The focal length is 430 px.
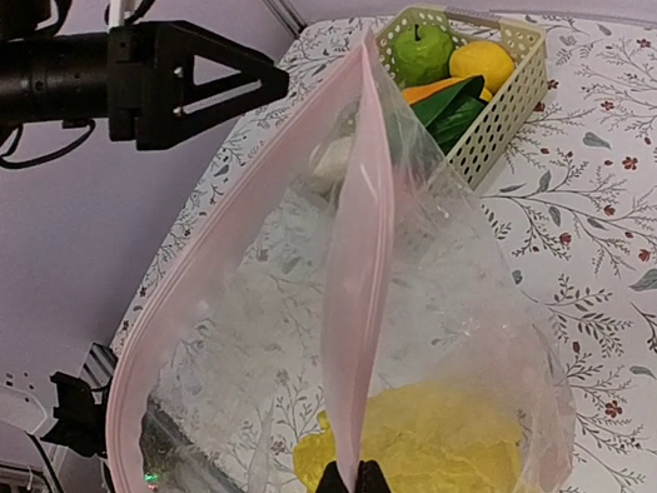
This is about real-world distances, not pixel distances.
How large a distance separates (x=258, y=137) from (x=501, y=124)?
400mm

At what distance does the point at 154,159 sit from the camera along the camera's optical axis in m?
0.685

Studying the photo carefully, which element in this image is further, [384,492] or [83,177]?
[83,177]

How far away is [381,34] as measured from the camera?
1.619ft

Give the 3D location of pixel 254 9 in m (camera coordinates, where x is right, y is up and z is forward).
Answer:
(-0.148, 0.466, 0.746)

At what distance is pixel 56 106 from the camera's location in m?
0.215

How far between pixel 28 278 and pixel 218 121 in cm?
54.6

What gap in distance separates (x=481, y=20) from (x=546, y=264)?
0.931 feet

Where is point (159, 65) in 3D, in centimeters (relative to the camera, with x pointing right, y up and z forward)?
(-8.5, 9.1, 19.1)

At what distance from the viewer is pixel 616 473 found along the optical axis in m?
0.245

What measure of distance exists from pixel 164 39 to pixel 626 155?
1.354 ft

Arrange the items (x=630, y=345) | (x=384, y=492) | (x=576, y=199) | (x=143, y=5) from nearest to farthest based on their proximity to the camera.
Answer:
(x=384, y=492) → (x=143, y=5) → (x=630, y=345) → (x=576, y=199)

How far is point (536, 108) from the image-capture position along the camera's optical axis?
1.401 feet

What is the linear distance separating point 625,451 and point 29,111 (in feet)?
1.588

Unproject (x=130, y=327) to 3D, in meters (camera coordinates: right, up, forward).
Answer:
(-0.326, -0.130, 0.645)

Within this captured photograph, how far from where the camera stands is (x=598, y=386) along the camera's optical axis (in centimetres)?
28.4

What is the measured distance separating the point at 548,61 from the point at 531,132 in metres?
0.118

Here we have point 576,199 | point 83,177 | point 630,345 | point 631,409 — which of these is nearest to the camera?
point 631,409

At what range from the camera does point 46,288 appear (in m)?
0.586

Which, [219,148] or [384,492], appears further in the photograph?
[219,148]

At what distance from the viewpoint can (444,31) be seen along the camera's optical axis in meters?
0.483

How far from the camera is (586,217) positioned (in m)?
0.349

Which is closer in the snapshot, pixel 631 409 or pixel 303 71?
pixel 631 409
